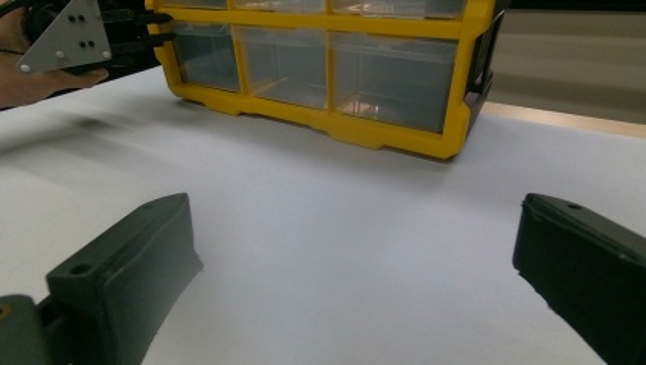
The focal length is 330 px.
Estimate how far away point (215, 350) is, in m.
0.17
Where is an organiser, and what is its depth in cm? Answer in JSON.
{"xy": [366, 70], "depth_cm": 31.1}
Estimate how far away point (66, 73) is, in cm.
33.1
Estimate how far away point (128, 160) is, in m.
0.33
